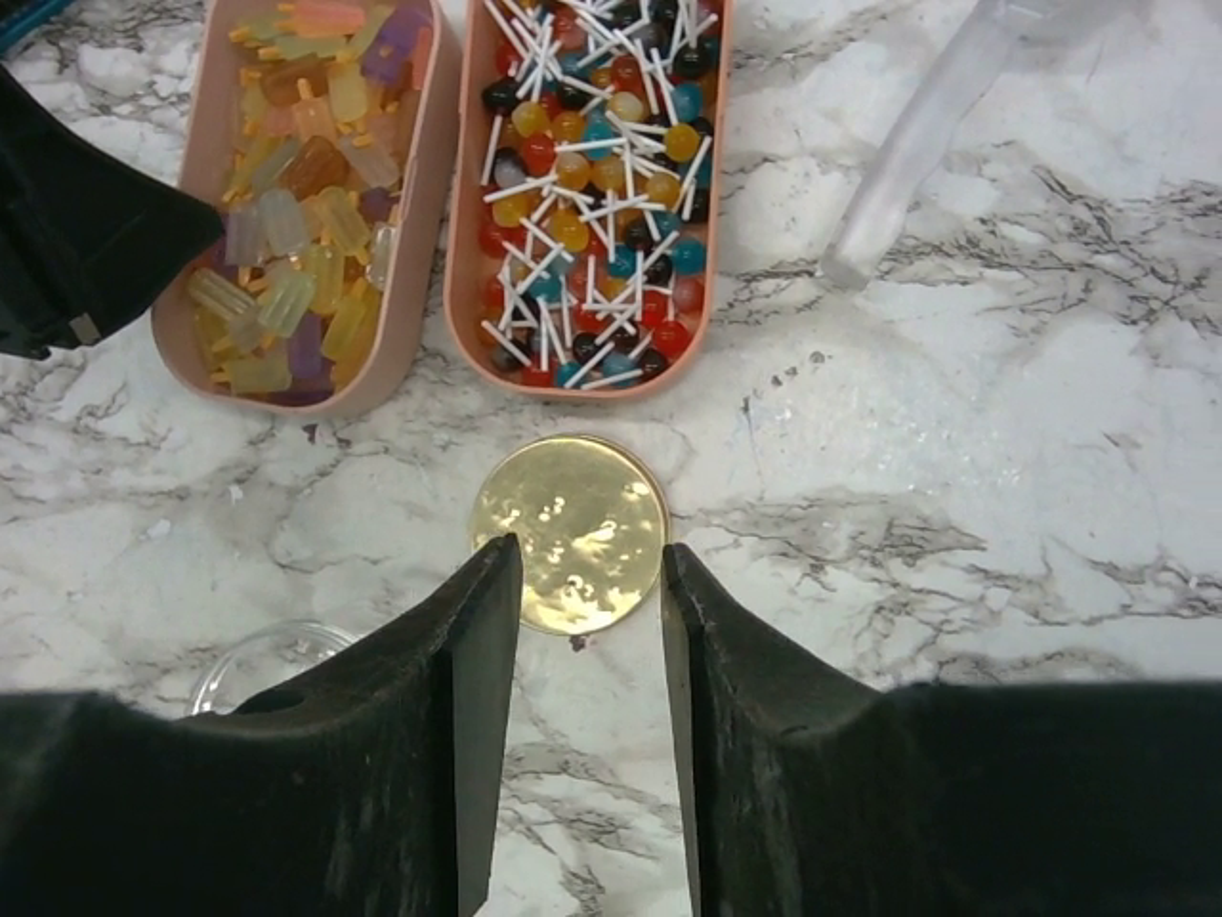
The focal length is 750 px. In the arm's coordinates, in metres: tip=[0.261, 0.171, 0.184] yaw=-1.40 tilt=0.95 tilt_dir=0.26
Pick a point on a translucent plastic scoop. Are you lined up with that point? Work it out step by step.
Translucent plastic scoop: at (974, 58)
Going straight down, the gripper lands at: (659, 538)
Offset right in the image ~ 0.129 m
Offset up in the image ~ 0.184 m
Image right, in the arm's axes = (cos(yaw), sin(yaw)) = (cos(-1.40), sin(-1.40)) = (0.170, -0.985)
Image up, in the arm's axes = (-sin(yaw), cos(yaw)) = (0.985, 0.170)
Move = offset right * image right + offset up * image up = 0.129 * (0.170, -0.985) + 0.184 * (0.985, 0.170) = (0.203, -0.096) m
Target = tip + move = (0.261, 0.171) + (0.203, -0.096) = (0.464, 0.075) m
Length of the move = sqrt(0.203**2 + (-0.096)**2) = 0.225 m
Lined up (within 0.02 m)? 0.225 >= 0.02, so no
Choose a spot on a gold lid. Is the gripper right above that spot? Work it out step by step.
Gold lid: at (583, 507)
Going straight down, the gripper lands at: (659, 538)
Offset right in the image ~ -0.030 m
Offset up in the image ~ 0.013 m
Image right, in the arm's axes = (cos(yaw), sin(yaw)) = (cos(-1.40), sin(-1.40)) = (0.170, -0.985)
Image up, in the arm's axes = (-sin(yaw), cos(yaw)) = (0.985, 0.170)
Move = offset right * image right + offset up * image up = -0.030 * (0.170, -0.985) + 0.013 * (0.985, 0.170) = (0.008, 0.032) m
Target = tip + move = (0.261, 0.171) + (0.008, 0.032) = (0.269, 0.203) m
Length of the move = sqrt(0.008**2 + 0.032**2) = 0.033 m
Lined up (within 0.02 m)? 0.033 >= 0.02, so no
